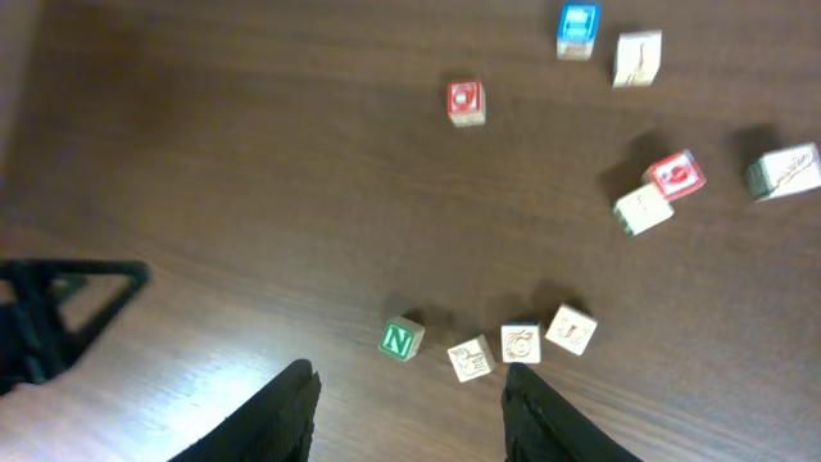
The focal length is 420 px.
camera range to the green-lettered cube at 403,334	0.38 metres
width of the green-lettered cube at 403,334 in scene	0.04 metres
